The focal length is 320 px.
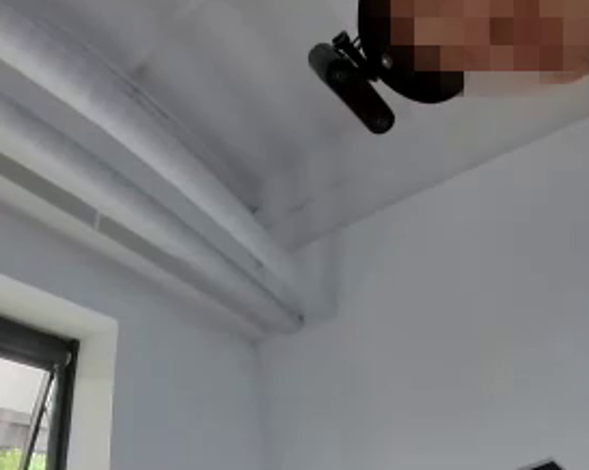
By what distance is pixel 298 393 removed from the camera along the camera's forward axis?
1.633 meters

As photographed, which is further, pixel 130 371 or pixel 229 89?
pixel 229 89

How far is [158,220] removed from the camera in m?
0.982

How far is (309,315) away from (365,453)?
0.794 m

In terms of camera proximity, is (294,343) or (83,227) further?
(294,343)

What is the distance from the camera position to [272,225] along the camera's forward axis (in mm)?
2452

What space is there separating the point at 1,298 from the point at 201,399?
878 mm

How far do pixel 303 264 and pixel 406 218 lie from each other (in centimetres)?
65.6

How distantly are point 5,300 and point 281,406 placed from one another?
144.0cm

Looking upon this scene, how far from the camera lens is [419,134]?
2321 millimetres

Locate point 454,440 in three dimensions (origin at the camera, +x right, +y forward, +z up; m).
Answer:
(0.747, 1.264, -0.809)

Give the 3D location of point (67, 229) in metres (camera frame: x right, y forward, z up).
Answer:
(-0.719, 0.904, 0.053)

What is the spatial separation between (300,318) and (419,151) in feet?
4.329

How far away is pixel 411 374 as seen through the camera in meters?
1.500

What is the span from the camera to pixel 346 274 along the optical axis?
1.944m

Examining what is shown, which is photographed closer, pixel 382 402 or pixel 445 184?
pixel 382 402

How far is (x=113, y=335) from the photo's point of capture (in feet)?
3.079

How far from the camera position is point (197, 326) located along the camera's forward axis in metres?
1.412

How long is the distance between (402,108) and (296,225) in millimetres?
1136

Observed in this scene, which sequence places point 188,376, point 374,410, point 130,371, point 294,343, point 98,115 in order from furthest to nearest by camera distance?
point 294,343 → point 374,410 → point 188,376 → point 130,371 → point 98,115

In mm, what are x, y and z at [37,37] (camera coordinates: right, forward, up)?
(-467, 515, 449)

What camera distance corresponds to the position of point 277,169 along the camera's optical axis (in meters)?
2.638

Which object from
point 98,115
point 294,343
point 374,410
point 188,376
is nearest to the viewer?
point 98,115
